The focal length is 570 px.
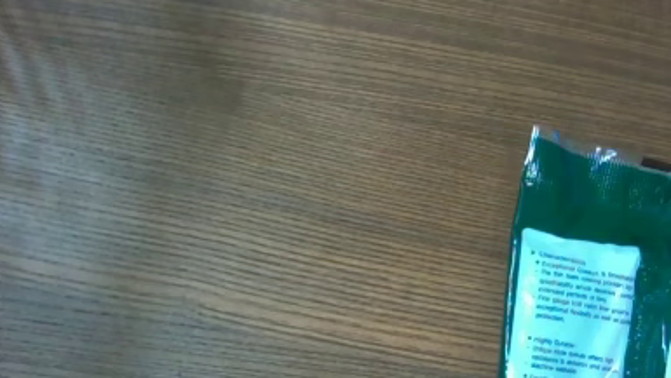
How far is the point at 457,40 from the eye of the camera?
257mm

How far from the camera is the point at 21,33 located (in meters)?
0.25

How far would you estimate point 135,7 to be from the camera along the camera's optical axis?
0.26 m

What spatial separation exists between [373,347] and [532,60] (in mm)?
147

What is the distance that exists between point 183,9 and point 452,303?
169mm

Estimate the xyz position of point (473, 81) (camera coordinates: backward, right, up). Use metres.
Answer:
(-0.253, 0.062, 0.048)

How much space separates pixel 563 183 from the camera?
23.7cm

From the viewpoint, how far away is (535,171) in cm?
23.9

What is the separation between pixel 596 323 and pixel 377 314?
9.0 cm

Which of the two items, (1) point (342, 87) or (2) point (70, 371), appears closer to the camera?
(2) point (70, 371)

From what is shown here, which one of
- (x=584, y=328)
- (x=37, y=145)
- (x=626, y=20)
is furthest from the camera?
(x=626, y=20)

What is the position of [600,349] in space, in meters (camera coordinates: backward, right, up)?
(-0.216, 0.108, -0.065)

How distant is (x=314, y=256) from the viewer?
0.764 feet

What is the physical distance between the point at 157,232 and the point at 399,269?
98 millimetres

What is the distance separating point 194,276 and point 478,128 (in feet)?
0.44

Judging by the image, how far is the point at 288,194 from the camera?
238 millimetres

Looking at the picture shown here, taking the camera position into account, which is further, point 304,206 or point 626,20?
point 626,20

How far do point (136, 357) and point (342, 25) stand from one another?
0.16 m

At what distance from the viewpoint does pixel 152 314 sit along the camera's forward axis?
22.6cm

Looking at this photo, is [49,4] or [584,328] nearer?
[584,328]

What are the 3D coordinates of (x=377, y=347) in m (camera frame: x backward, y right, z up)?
(-0.225, 0.017, -0.064)

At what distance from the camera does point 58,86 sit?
0.805 feet

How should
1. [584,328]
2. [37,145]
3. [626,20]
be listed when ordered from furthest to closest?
[626,20]
[37,145]
[584,328]
